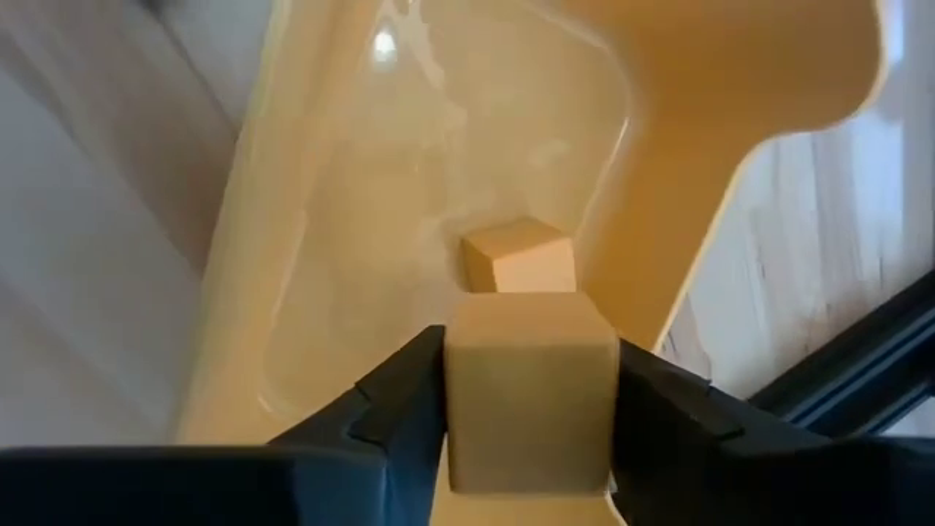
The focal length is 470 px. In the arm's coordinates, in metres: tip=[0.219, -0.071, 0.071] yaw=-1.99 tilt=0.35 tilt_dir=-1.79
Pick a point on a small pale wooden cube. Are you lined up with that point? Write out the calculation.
Small pale wooden cube: at (526, 392)
Where the gripper would land: (520, 346)
Offset right in the image: about -0.011 m
Offset up in the image: about 0.004 m
Image right, in the arm's axes = (cos(yaw), sin(yaw)) = (cos(-1.99), sin(-1.99)) = (-0.407, -0.913)
Image up, in the arm's axes = (-sin(yaw), cos(yaw)) = (0.913, -0.407)
Move = offset right * image right + offset up * image up = -0.011 * (-0.407, -0.913) + 0.004 * (0.913, -0.407) = (0.008, 0.008) m
Goal = tip + move = (0.219, -0.071) + (0.008, 0.008) = (0.227, -0.063) m
Distance to move = sqrt(0.008^2 + 0.008^2) = 0.011 m
Lined up (within 0.02 m)? 0.011 < 0.02, so yes
